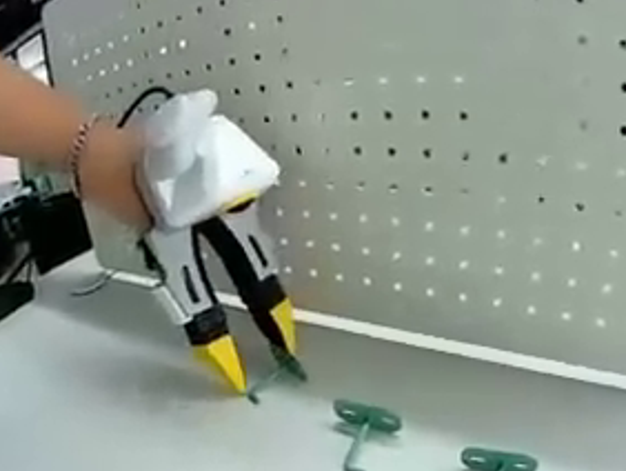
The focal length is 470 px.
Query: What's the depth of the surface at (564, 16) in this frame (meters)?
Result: It's roughly 0.225 meters from the lens.
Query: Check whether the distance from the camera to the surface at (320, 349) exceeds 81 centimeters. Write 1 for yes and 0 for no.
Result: 0
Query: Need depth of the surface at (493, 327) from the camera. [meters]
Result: Roughly 0.323 meters.
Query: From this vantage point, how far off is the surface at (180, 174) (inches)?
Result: That's 10.5 inches.
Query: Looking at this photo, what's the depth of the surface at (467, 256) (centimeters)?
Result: Around 31.6 centimeters.
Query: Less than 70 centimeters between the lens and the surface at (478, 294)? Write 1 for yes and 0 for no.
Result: 1
